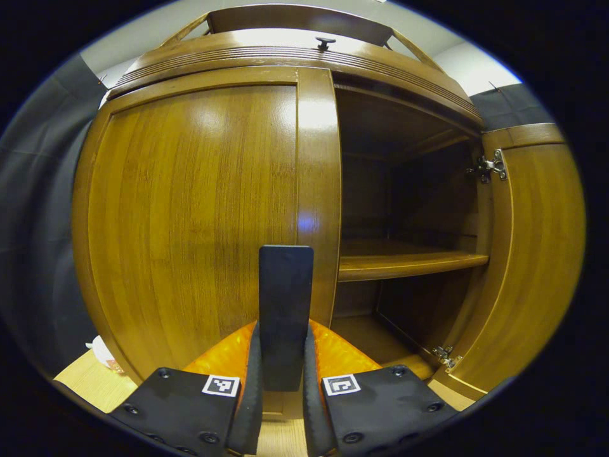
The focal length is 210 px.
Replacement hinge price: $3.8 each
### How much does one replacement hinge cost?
$3.8 each

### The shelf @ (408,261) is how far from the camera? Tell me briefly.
212 mm from the camera.

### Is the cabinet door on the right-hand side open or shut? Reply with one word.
Open

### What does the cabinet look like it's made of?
Brown wood

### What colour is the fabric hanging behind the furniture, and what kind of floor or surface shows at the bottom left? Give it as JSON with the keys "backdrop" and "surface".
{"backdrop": "black", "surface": "light wood"}

